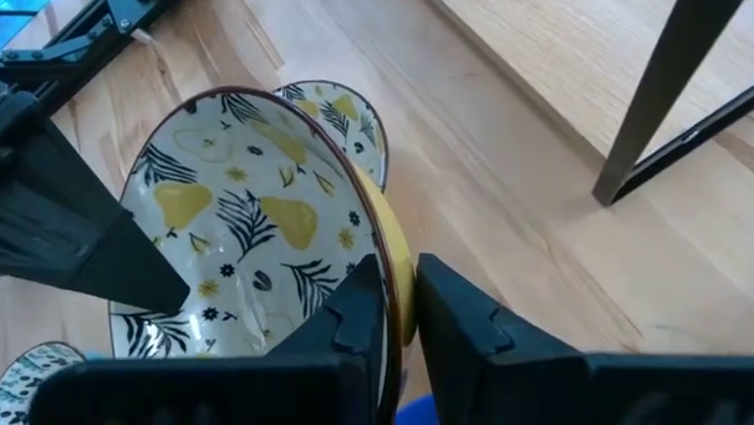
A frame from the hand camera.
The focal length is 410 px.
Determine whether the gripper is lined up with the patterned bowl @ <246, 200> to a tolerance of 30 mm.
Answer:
No
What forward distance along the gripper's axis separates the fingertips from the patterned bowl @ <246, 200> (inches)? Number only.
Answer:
1.7
